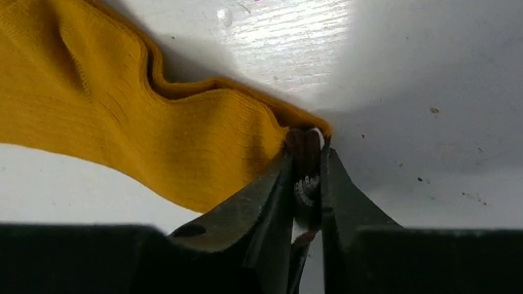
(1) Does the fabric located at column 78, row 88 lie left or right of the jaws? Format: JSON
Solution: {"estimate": "left"}
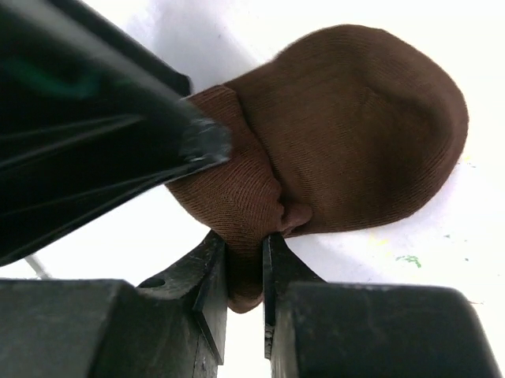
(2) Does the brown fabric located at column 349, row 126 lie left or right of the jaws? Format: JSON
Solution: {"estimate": "right"}
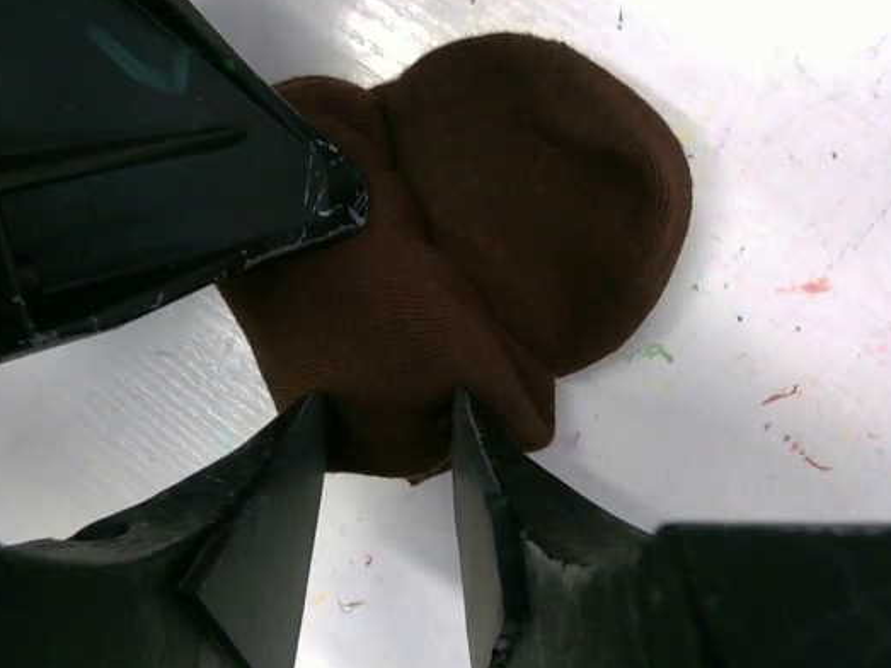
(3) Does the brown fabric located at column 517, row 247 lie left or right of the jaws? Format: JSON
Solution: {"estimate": "right"}
